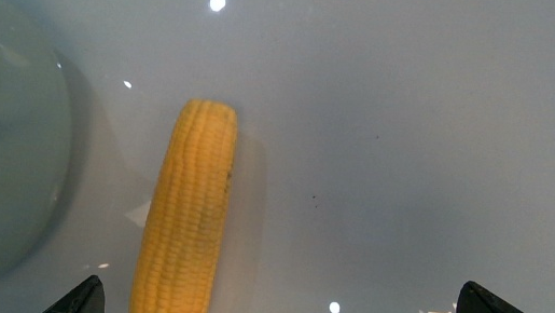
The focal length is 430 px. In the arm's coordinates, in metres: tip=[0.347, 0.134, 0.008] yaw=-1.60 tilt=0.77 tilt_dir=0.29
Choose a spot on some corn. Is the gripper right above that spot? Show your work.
Corn: at (185, 219)
Where the gripper would land: (340, 288)
Error right in the picture: about -0.084 m
Error up in the picture: about 0.040 m
Picture right, in the arm's axes = (cos(yaw), sin(yaw)) = (cos(-1.60), sin(-1.60)) = (-0.029, -1.000)
Picture up, in the arm's axes = (-sin(yaw), cos(yaw)) = (1.000, -0.029)
Move = error right * picture right + error up * picture up = -0.084 * (-0.029, -1.000) + 0.040 * (1.000, -0.029) = (0.042, 0.083) m
New position = tip + move = (0.347, 0.134) + (0.042, 0.083) = (0.389, 0.217) m
Length of the move = sqrt(0.042^2 + 0.083^2) = 0.093 m
Lined up (within 0.02 m)? 0.093 >= 0.02, so no
